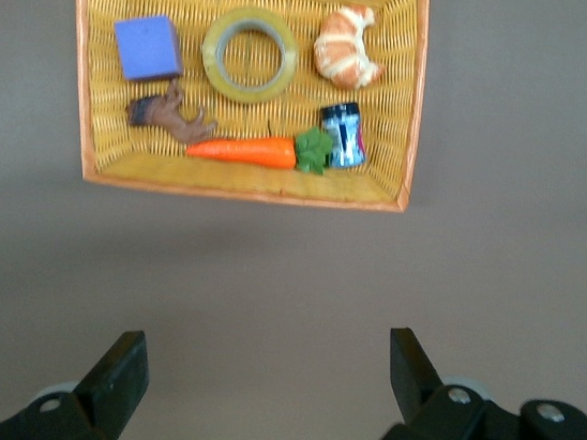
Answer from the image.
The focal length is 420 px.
In a pixel editor, which arrow, right or left, would you hold to drag a marker placed on the tape over to the croissant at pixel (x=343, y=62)? Answer: Right.
Which direction would be a mistaken instruction for sliding from the tape over to the croissant in this image, right or left? Answer: Left.
